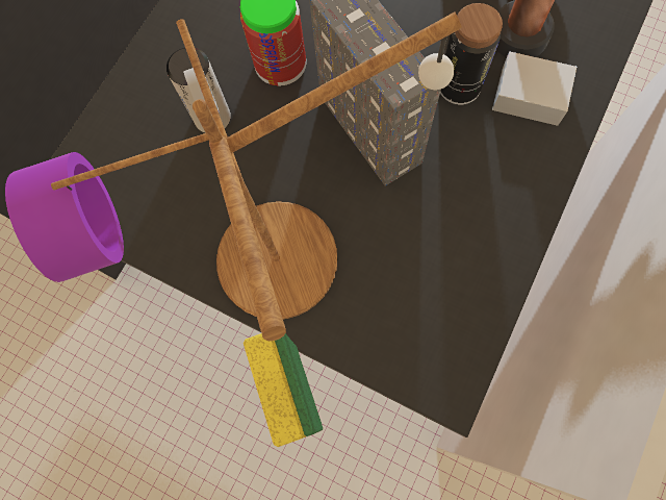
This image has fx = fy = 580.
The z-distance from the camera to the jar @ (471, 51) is 70.4 cm.
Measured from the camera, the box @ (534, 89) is 78.2 cm away.
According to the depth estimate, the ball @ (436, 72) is 44.9 cm from the camera.
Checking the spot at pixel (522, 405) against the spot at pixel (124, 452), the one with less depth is the spot at pixel (522, 405).
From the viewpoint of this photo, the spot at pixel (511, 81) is 78.7 cm away.
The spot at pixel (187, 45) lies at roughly 53.3 cm from the camera.
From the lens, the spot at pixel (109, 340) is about 164.8 cm away.
